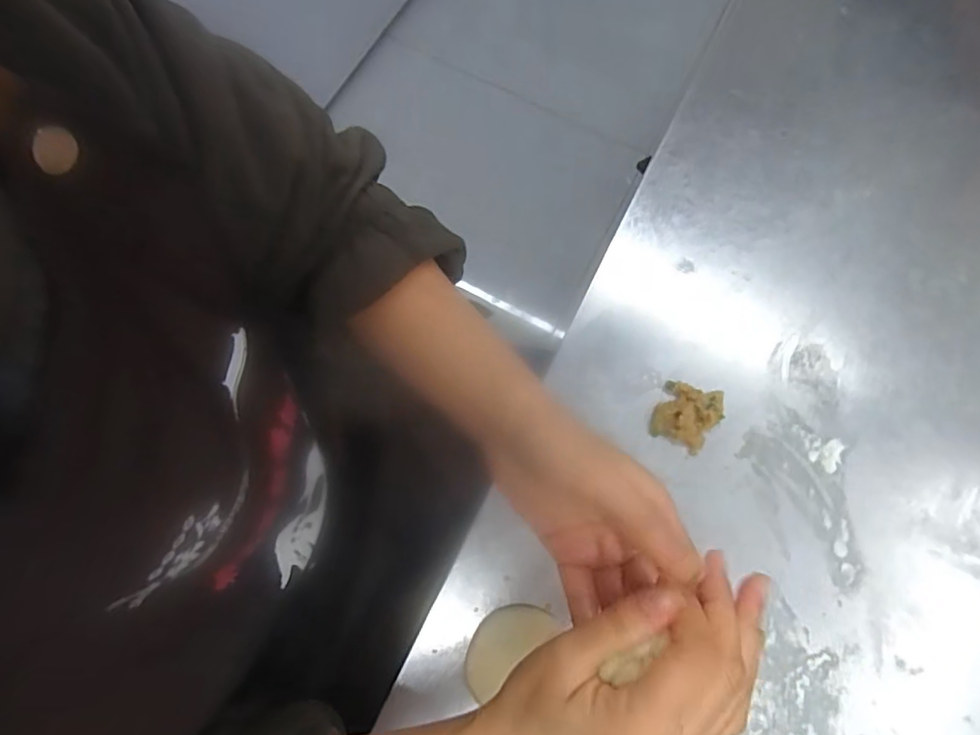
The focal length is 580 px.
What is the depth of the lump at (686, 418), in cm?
41.1
